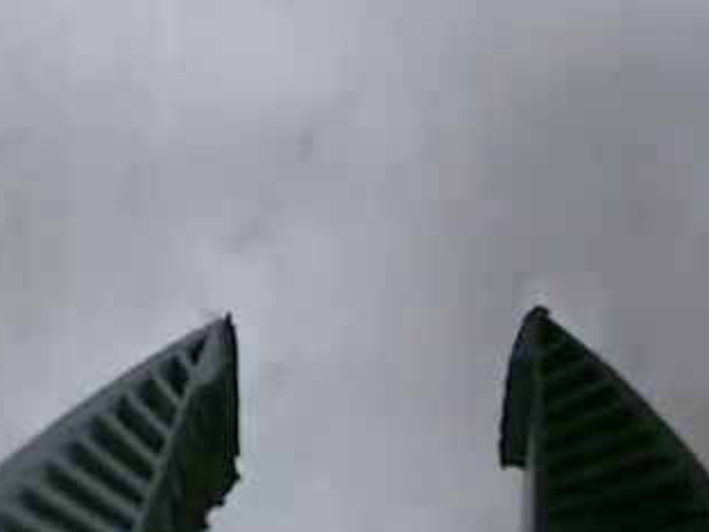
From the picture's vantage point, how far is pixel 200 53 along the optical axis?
0.559ft

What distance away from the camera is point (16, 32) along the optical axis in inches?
6.61

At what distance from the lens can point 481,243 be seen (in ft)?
0.57

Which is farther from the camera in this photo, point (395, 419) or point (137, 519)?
point (395, 419)

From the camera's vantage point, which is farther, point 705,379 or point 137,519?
point 705,379

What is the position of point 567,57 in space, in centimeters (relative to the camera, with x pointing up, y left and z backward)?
(3.6, -3.6, -17.6)

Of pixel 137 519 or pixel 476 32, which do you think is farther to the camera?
pixel 476 32

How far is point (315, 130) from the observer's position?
0.17 meters

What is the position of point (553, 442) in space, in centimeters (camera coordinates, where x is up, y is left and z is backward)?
(-1.8, -2.0, -11.1)

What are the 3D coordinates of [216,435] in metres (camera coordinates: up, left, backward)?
(-0.019, 0.016, -0.119)

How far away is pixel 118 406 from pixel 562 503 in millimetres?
46

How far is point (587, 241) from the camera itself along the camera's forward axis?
0.578 feet

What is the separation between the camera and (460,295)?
17.5cm

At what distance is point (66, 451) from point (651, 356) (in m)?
0.11

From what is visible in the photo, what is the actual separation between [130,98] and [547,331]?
8.2 centimetres

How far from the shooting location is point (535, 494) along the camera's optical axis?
0.345 ft

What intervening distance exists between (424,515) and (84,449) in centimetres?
8.5

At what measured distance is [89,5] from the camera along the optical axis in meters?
0.17

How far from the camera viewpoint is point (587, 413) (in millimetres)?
115

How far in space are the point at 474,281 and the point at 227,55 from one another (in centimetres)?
5.6
